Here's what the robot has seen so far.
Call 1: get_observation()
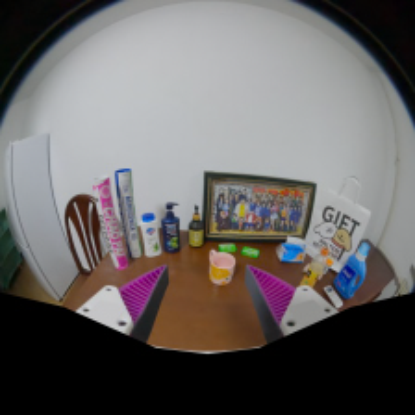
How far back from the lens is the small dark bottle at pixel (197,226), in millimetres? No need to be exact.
Approximately 749 millimeters.
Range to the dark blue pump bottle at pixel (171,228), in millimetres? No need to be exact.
Approximately 684 millimeters.
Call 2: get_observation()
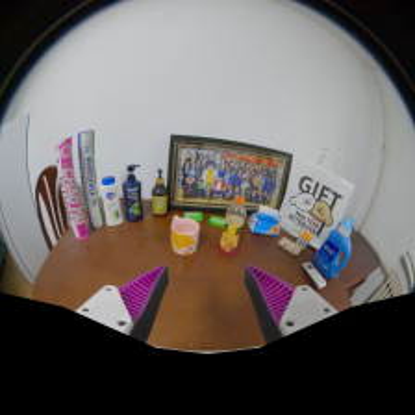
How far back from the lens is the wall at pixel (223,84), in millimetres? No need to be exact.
Approximately 618 millimeters.
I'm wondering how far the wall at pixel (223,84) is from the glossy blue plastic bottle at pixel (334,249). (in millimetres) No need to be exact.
Approximately 879 millimeters.
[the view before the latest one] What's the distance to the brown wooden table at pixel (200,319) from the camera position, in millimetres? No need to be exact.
Approximately 424 millimeters.
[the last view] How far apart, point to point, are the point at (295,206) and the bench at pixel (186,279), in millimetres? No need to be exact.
Approximately 575 millimeters.
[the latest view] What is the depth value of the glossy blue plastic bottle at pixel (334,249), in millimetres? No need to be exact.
Approximately 463 millimeters.
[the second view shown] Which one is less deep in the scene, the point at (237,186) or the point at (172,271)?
The point at (172,271).
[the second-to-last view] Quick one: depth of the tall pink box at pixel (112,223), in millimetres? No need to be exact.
Approximately 519 millimeters.
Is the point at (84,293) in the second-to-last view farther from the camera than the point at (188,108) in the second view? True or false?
False.
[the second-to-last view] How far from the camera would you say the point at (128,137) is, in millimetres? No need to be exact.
Approximately 755 millimeters.
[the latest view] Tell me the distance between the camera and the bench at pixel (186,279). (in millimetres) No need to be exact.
Approximately 449 millimeters.
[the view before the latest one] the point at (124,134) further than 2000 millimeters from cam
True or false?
False.
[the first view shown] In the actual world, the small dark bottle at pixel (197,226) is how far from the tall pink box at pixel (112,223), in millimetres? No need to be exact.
Approximately 382 millimeters.
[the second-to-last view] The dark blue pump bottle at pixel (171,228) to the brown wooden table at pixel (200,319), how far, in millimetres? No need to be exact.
Approximately 396 millimeters.
